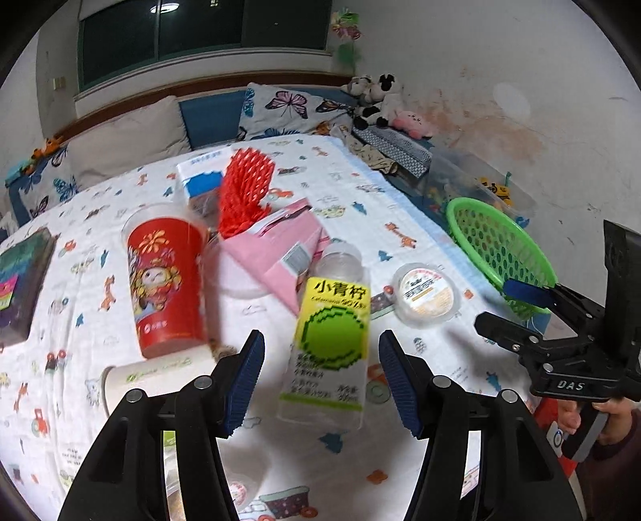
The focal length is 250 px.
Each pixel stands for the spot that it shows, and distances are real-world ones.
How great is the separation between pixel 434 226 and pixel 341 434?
0.304m

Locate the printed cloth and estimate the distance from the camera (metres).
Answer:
(352, 180), 0.404 metres

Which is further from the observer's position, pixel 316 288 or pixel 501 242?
pixel 501 242

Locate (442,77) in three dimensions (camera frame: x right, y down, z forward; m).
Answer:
(0.612, -0.972, 0.826)

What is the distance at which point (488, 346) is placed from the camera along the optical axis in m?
0.213

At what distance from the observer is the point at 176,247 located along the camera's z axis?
0.170 meters

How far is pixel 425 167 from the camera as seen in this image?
0.923 m

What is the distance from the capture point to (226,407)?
0.219ft

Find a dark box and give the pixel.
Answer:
(19, 288)

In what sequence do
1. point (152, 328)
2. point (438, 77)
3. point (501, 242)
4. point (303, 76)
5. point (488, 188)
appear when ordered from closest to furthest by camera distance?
1. point (152, 328)
2. point (501, 242)
3. point (488, 188)
4. point (438, 77)
5. point (303, 76)

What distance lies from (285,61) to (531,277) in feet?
6.672

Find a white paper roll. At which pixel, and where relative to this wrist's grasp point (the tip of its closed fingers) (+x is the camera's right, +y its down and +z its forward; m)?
(152,377), offset (-0.099, 0.027, -0.018)

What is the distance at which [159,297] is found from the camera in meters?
0.146

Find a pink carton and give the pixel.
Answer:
(276, 256)

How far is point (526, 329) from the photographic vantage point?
118 millimetres

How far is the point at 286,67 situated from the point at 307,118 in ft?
3.041

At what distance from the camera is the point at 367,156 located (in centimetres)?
106.2

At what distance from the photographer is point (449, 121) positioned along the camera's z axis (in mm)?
927

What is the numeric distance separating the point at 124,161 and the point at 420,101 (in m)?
1.477

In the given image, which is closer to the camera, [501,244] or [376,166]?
[501,244]

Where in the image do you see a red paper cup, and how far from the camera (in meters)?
[168,288], 0.152 meters

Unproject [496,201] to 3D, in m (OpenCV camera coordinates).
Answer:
(0.560, -0.225, 0.614)

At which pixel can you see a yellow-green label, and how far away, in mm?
[332,332], 164 mm
